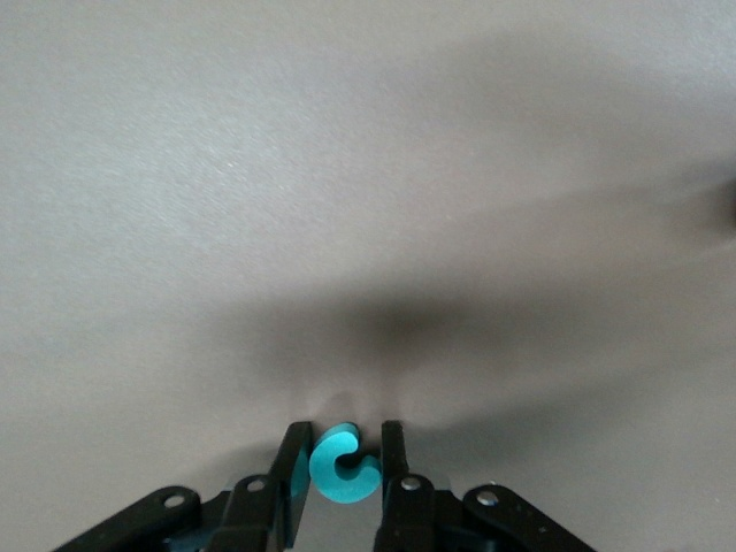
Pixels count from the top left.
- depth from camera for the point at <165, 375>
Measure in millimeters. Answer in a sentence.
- The point at <165, 375> is at a depth of 153 mm.
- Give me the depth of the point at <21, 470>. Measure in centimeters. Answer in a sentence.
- From the lens, the point at <21, 470> is about 15.2 cm away.
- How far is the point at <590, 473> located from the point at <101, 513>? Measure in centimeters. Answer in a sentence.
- The Euclidean distance from the point at <590, 473> to the point at <101, 513> measures 17.9 cm.
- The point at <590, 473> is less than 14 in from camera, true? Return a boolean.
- true
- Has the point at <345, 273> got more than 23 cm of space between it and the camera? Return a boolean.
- false
